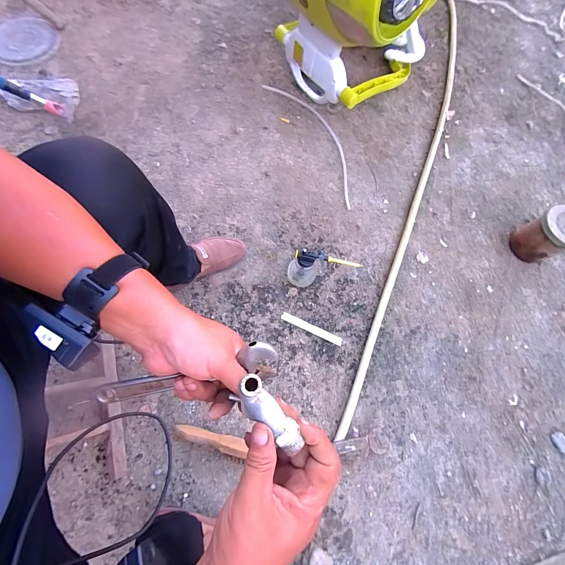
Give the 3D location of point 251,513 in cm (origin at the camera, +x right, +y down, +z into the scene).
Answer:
(-2.3, 16.9, 20.9)

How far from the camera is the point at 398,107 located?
950 millimetres

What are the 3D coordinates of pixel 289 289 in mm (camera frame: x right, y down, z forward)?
(20, 20, 799)

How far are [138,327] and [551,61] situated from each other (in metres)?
1.509

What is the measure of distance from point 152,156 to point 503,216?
1118 mm

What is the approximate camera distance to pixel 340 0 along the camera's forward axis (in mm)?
603

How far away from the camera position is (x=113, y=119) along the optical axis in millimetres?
1012

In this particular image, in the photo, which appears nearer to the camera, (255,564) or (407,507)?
(255,564)

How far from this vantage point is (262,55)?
1.054 meters

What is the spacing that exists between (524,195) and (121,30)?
161.5 cm

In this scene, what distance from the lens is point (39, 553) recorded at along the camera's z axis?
0.907ft

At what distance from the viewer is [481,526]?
63.1cm

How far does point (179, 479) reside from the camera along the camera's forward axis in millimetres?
652

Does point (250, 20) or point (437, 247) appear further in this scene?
point (250, 20)

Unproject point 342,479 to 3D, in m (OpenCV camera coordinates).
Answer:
(0.138, 0.452, 0.656)

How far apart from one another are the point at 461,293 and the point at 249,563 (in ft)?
2.640

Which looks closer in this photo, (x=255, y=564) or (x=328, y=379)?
(x=255, y=564)

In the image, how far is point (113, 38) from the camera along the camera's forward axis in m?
1.143

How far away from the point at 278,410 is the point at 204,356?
86 millimetres

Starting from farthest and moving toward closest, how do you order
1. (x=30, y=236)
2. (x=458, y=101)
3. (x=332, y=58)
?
(x=458, y=101)
(x=332, y=58)
(x=30, y=236)

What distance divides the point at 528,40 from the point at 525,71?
0.132 m

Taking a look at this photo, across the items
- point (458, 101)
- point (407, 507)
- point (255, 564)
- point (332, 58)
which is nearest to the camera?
point (255, 564)

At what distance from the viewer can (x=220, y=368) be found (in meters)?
0.277
